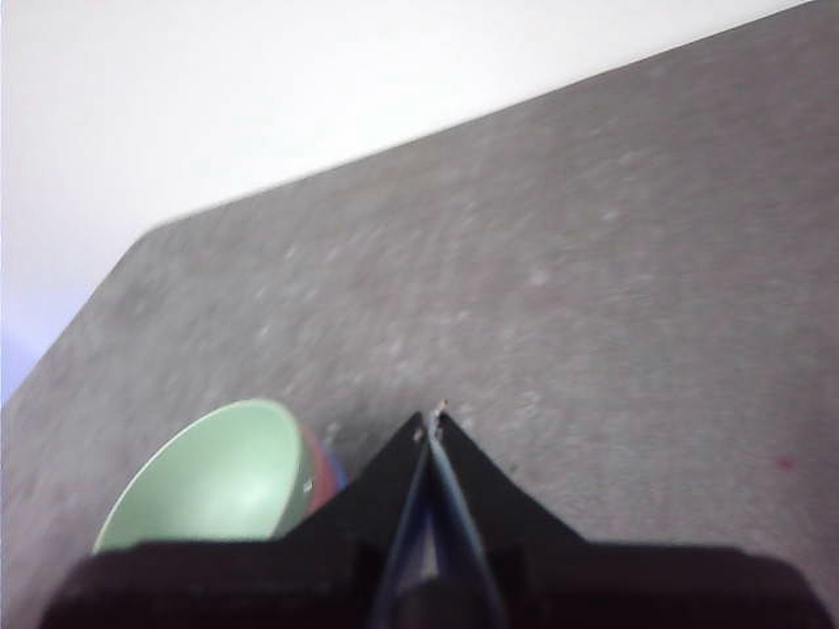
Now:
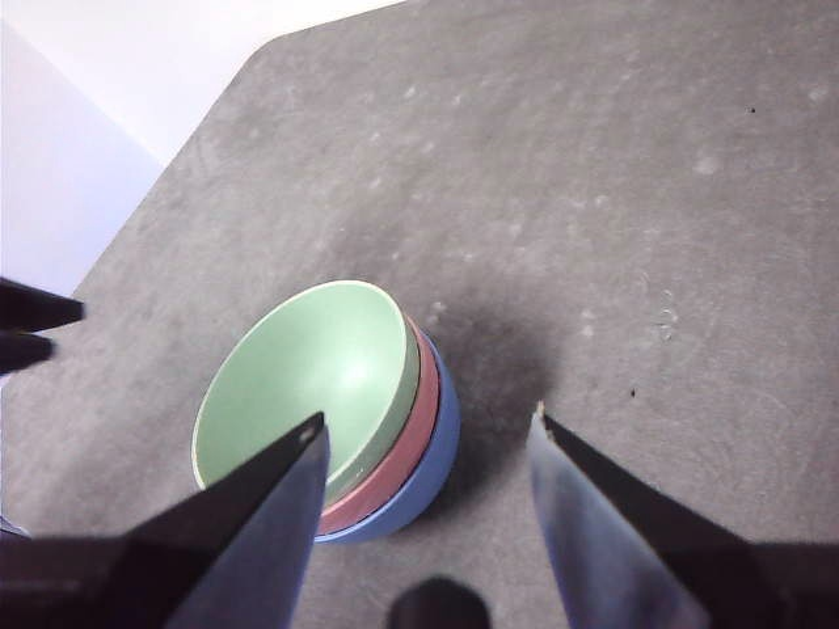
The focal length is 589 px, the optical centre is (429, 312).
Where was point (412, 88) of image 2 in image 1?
[291, 250]
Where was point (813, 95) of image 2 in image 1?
[607, 216]
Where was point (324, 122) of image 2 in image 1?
[210, 287]
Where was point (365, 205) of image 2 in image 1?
[254, 351]
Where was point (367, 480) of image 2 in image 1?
hidden
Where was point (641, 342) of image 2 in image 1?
[513, 423]
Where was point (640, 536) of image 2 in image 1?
on the gripper
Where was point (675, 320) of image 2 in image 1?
[537, 400]
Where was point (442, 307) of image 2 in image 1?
[336, 427]
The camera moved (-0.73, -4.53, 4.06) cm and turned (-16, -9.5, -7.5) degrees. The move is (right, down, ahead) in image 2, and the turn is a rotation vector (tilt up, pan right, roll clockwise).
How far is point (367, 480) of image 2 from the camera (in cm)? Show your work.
Match in image 1: hidden, so can't triangulate
Depth ≈ 29.0 cm
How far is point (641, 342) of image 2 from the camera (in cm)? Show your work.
Match in image 1: (513, 423)
Lens distortion: small
Without the rotation = (513, 423) rotated by (16, 9.5, 7.5) degrees = (609, 275)
Parallax in y = 275 − 342 = -67 px
Pixels from centre = 275 − 312 = -37 px
Depth = (focal length × move down − pixels from centre × move ahead) ÷ parallax = (589 × (-4.53) − (-37) × 4.06) ÷ (-67) = (-2668.17 − (-150.22)) ÷ (-67) = -2517.95 ÷ (-67) = 37.6 cm
